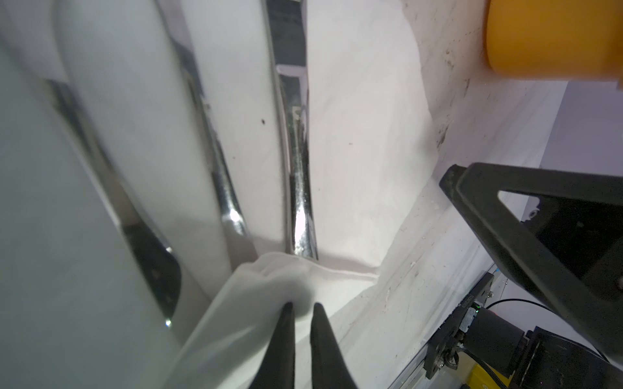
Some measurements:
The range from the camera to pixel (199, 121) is six centimetres.
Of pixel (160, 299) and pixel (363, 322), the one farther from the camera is pixel (363, 322).
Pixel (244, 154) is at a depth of seven centimetres.
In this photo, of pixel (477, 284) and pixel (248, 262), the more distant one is pixel (477, 284).
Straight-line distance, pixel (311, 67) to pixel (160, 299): nine centimetres.
